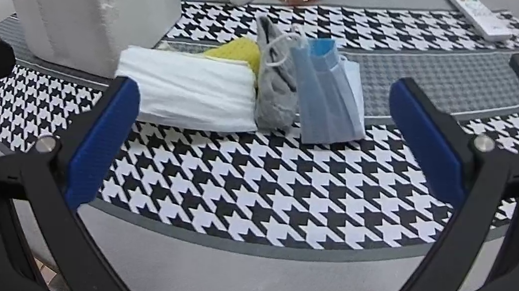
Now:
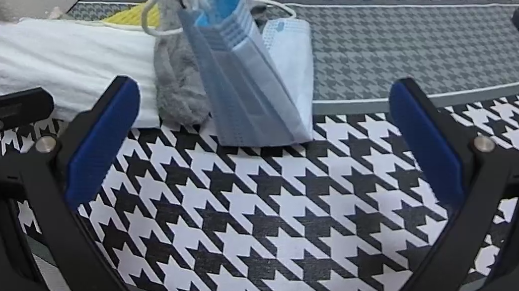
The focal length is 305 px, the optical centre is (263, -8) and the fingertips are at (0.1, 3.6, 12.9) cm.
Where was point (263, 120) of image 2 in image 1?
[339, 120]
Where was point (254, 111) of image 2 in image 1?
[335, 112]
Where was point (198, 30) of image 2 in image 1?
[308, 59]
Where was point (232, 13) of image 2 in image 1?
[330, 50]
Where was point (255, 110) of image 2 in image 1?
[336, 112]
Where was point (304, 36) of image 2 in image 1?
[357, 73]
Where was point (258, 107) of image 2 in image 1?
[338, 110]
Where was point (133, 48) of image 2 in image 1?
[235, 75]
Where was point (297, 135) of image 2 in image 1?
[357, 133]
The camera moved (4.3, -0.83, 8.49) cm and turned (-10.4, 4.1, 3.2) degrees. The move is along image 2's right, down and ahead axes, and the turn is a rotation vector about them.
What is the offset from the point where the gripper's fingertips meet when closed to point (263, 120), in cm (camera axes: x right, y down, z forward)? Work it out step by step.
Same point in image 1: (339, 120)
Lens distortion: too large to triangulate
Estimated depth ~ 13.3 cm
Right of the camera ~ 0.0 cm
Down from the camera ~ 6.0 cm
Offset = (right, down, depth) - fingertips = (0.0, 6.0, 13.3) - (0.1, 3.6, 12.9) = (-0.1, 2.4, 0.4) cm
Would the fingertips close on that exact spot? no
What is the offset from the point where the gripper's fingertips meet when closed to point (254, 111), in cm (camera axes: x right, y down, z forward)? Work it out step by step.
Same point in image 1: (335, 112)
Lens distortion: too large to triangulate
Estimated depth ~ 13.0 cm
Right of the camera ~ -0.4 cm
Down from the camera ~ 5.4 cm
Offset = (right, down, depth) - fingertips = (-0.4, 5.4, 13.0) - (0.1, 3.6, 12.9) = (-0.5, 1.8, 0.1) cm
Would the fingertips close on that exact spot? maybe
